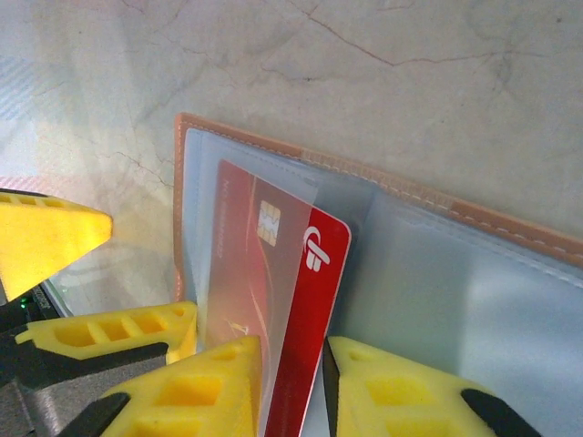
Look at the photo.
Question: What's the hand-relative offset to the red credit card located at column 310, row 301 in cm?
Answer: Right 0.4 cm; up 1.7 cm; forward 0.1 cm

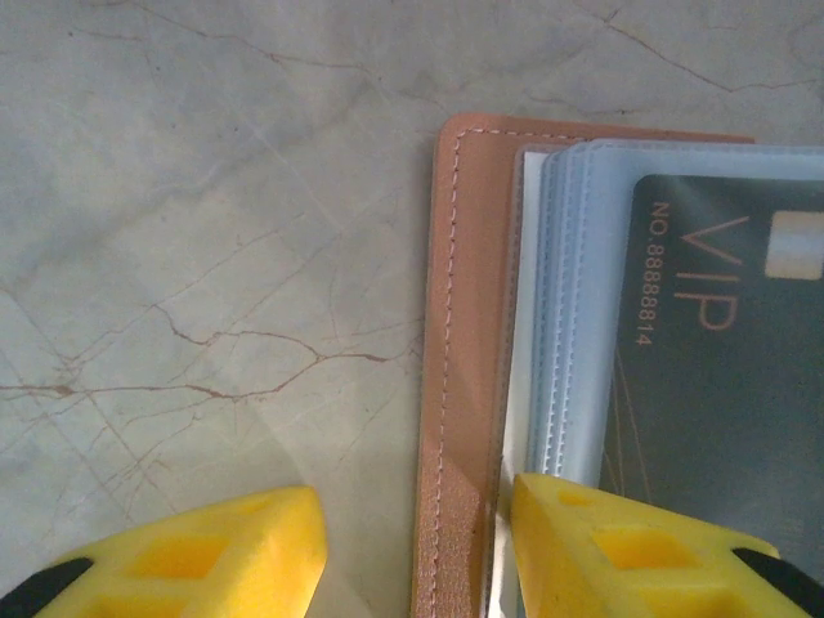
Question: What's the hand-relative offset to the tan leather card holder located at column 462, row 323?
[a] right 1.0 cm; down 3.1 cm; forward 1.2 cm
[b] right 1.0 cm; up 3.1 cm; forward 1.2 cm
Answer: b

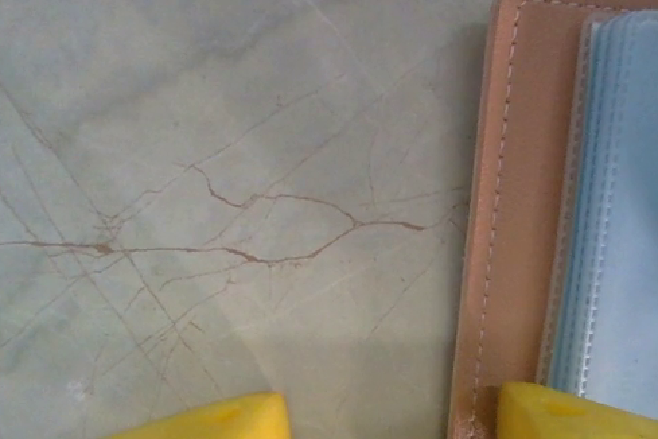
Question: What's the hand-relative offset to the card holder located at column 518, row 156?
[a] left 2.2 cm; down 4.2 cm; forward 1.6 cm
[b] right 2.2 cm; down 4.2 cm; forward 1.6 cm
[c] left 2.2 cm; up 4.2 cm; forward 1.6 cm
[d] right 2.2 cm; up 4.2 cm; forward 1.6 cm
Answer: d

